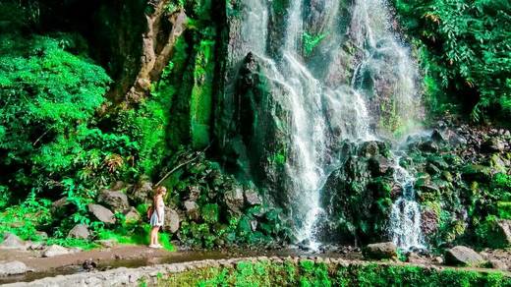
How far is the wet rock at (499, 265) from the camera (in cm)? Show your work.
Opposite edges: (488, 262), (507, 266)
Actual size ≈ 30.2 cm
Apparent size = √((507 − 488)² + (266 − 262)²) = 19 px
Focal length ≈ 430 px
Distance from the camera = focal length × actual size / apparent size = 430 × 30.2 / 19 = 683.5 cm
